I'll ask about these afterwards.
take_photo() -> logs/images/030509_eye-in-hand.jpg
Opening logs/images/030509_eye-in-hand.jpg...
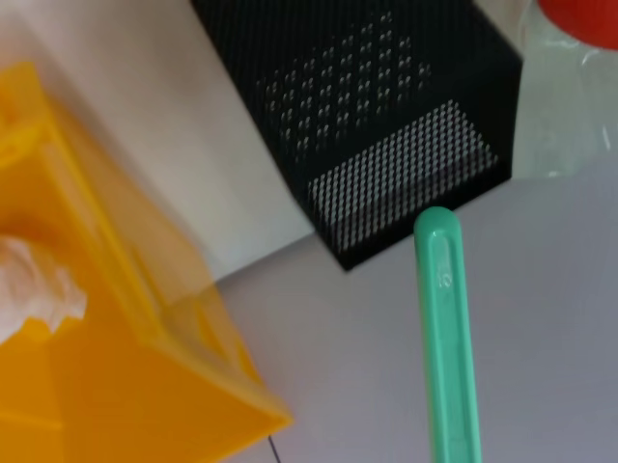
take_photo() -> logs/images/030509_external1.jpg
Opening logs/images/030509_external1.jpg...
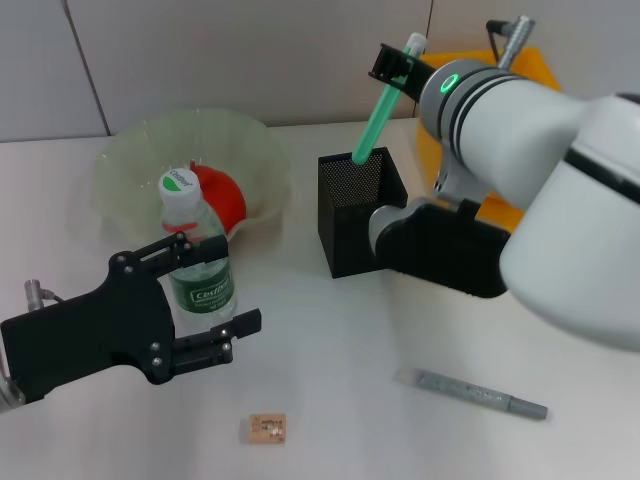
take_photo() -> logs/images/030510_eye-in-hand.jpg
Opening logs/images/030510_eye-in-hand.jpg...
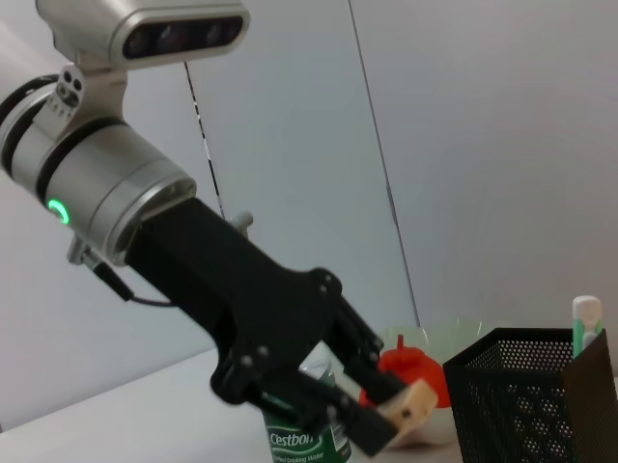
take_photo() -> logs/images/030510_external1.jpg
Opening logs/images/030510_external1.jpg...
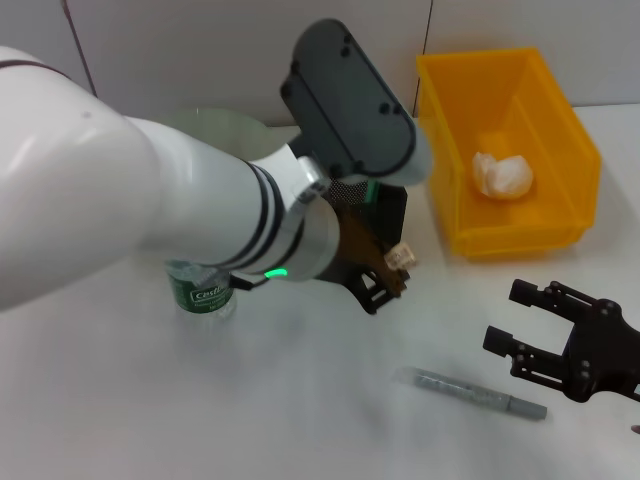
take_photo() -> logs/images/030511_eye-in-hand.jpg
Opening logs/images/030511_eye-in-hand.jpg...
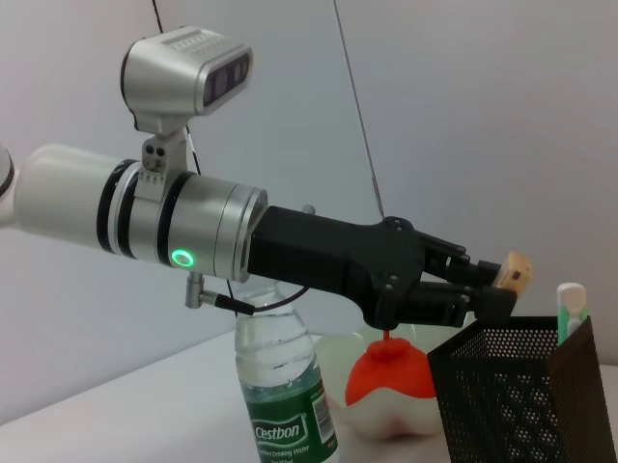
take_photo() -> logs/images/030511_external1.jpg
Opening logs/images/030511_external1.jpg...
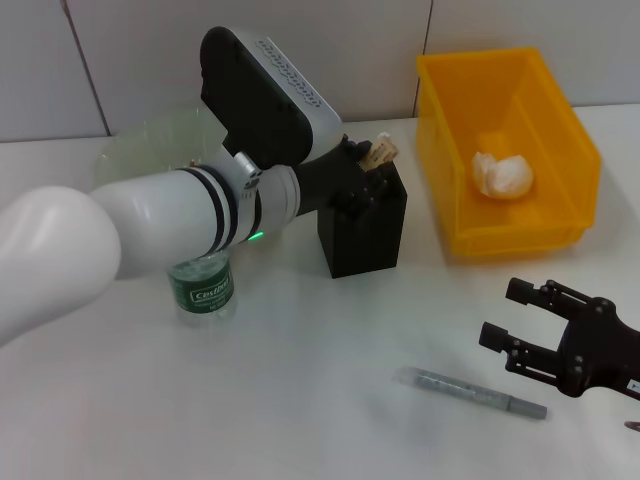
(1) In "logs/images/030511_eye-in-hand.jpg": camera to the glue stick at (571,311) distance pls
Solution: The glue stick at (571,311) sits about 34.3 cm away.
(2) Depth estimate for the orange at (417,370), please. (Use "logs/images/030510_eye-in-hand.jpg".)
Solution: Looks like 49.1 cm.
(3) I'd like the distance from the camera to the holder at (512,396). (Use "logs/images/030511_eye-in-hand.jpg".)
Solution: Depth: 31.6 cm.
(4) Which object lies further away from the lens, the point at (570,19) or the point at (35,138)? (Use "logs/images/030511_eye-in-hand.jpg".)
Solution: The point at (35,138) is more distant.
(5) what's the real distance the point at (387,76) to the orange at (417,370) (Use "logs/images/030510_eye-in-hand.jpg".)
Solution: I get 33.1 cm.
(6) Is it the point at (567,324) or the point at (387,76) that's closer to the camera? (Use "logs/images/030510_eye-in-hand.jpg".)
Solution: It looks like the point at (567,324) is nearer.
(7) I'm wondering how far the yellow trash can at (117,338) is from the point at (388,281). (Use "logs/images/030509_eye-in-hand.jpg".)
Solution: Close to 17.8 cm.
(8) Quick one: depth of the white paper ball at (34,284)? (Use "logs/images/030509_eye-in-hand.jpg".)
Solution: The white paper ball at (34,284) sits about 26.5 cm away.
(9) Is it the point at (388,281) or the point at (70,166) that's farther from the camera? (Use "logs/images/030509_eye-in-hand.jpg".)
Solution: The point at (388,281), by depth.
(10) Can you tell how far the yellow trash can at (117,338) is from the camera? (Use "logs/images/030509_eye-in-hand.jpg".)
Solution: Somewhere near 36.3 cm.
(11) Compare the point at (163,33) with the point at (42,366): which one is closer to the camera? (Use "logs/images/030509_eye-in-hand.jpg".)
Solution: The point at (163,33) is in front.
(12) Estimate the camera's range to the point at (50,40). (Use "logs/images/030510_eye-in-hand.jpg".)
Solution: It's 85.9 cm away.
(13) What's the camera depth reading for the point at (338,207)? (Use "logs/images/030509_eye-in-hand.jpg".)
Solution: 21.9 cm from the camera.
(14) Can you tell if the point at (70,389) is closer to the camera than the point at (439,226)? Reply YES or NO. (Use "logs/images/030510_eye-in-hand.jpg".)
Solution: NO
